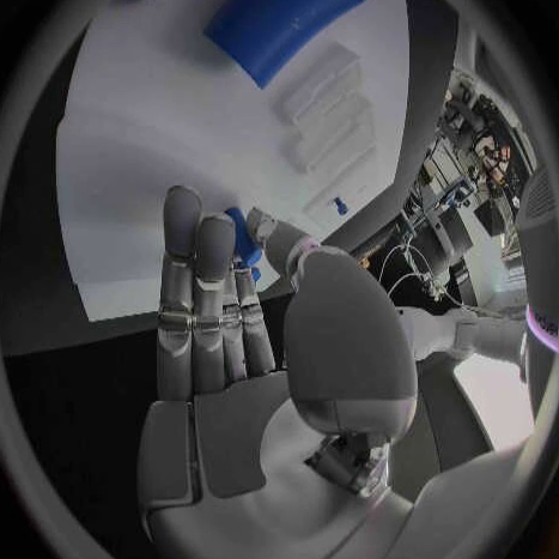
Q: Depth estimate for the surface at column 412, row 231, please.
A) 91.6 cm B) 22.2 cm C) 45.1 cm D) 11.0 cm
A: A)
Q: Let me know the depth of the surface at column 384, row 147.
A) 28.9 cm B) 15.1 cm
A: B)
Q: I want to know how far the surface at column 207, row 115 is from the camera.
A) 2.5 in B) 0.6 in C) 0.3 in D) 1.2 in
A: A)
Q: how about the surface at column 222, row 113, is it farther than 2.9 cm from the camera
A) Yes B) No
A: A)
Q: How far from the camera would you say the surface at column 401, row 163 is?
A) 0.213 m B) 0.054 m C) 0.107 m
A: A)
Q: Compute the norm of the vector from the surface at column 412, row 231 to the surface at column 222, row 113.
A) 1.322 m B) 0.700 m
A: A)
